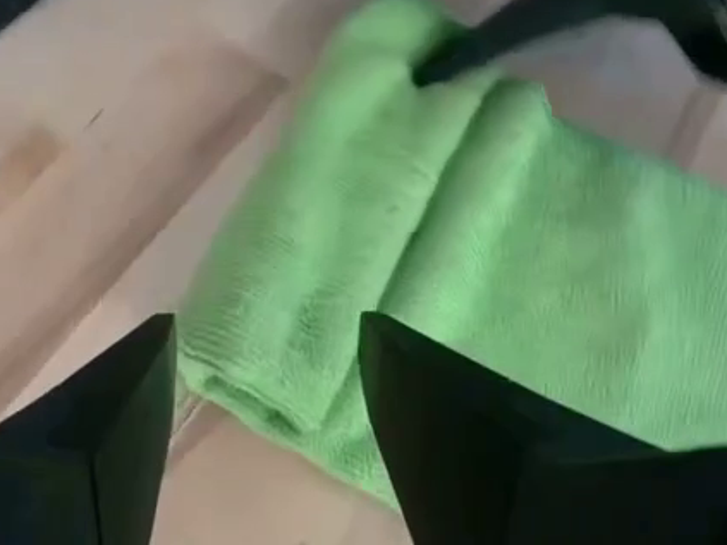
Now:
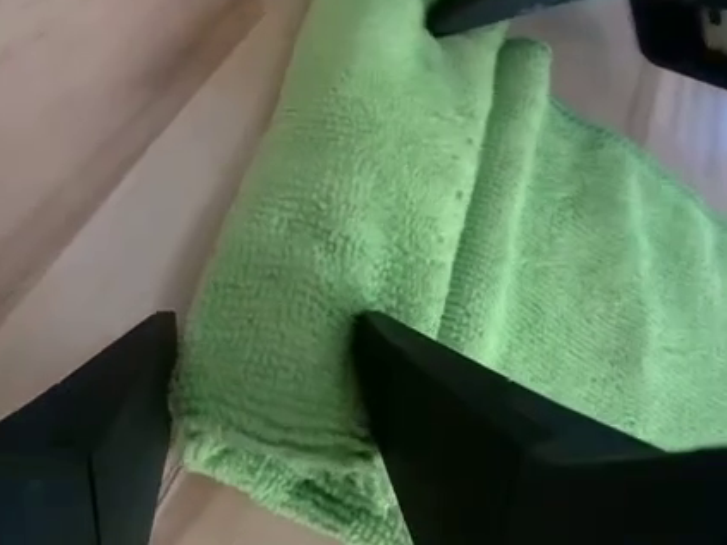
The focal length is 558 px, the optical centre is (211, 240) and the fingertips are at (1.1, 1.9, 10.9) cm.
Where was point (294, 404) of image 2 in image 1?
[257, 356]
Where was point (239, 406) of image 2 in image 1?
[221, 354]
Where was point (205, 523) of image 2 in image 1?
[214, 436]
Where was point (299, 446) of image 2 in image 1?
[265, 387]
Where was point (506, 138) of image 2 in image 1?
[472, 167]
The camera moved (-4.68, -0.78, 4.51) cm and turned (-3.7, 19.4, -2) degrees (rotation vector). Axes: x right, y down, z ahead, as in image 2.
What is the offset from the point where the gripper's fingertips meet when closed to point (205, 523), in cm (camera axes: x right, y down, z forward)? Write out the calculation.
In image 1: (214, 436)
Lens distortion: small
Without the rotation = (214, 436) rotated by (3.7, -19.4, 2) degrees = (13, 403)
Parallax in x = 13 - 205 = -192 px
Pixels from centre = 13 - 211 = -198 px
Depth = (focal length · move right - pixels from centre · move ahead) / parallax = (558 · (-4.68) - (-198) · 4.51) / (-192) = (-2611.44 - (-892.98)) / (-192) = -1718.46 / (-192) = 9.0 cm
Right of the camera = (x - centre x) · depth / focal length = (205 - 211) · 9.0 / 558 = -0.1 cm
Down from the camera = (y - centre y) · depth / focal length = (523 - 240) · 9.0 / 558 = 4.6 cm
From the fingertips = (right, down, depth) - fingertips = (-0.1, 4.6, 9.0) - (1.1, 1.9, 10.9) = (-1.2, 2.7, -1.9) cm
If I closed now, would that point be between the fingertips? no
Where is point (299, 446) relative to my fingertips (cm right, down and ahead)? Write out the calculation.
In image 1: (265, 387)
Lens distortion: small
Without the rotation = (265, 387) rotated by (3.7, -19.4, 2) degrees = (69, 351)
Parallax in x = 69 - 299 = -230 px
Pixels from centre = 69 - 211 = -142 px
Depth = (focal length · move right - pixels from centre · move ahead) / parallax = (558 · (-4.68) - (-142) · 4.51) / (-230) = (-2611.44 - (-640.42)) / (-230) = -1971.02 / (-230) = 8.6 cm
Right of the camera = (x - centre x) · depth / focal length = (299 - 211) · 8.6 / 558 = 1.4 cm
Down from the camera = (y - centre y) · depth / focal length = (446 - 240) · 8.6 / 558 = 3.2 cm
From the fingertips = (right, down, depth) - fingertips = (1.4, 3.2, 8.6) - (1.1, 1.9, 10.9) = (0.3, 1.3, -2.3) cm
If I closed now, would that point be between the fingertips? maybe
